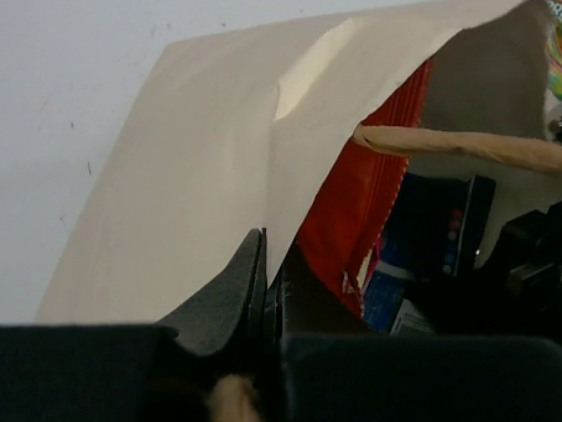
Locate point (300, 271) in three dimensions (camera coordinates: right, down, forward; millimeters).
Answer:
(4, 13, 108)

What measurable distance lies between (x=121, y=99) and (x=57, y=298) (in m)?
0.192

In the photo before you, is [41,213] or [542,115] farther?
[41,213]

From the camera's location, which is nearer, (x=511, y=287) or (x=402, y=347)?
(x=402, y=347)

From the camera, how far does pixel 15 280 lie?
445mm

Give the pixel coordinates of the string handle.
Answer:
(511, 149)

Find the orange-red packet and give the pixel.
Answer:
[363, 194]

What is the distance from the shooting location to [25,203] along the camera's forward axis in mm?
456

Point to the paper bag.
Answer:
[203,168]

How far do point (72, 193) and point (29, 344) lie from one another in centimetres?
45.1

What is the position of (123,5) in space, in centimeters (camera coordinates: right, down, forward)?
(-16.0, -20.8, 48.1)

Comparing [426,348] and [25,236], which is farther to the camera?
[25,236]

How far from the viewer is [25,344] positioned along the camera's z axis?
0.123ft

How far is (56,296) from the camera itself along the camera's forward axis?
0.436 m

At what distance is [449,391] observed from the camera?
3.5cm

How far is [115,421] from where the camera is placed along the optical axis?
0.111ft

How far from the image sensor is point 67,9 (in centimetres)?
48.7

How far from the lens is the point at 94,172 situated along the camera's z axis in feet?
1.489
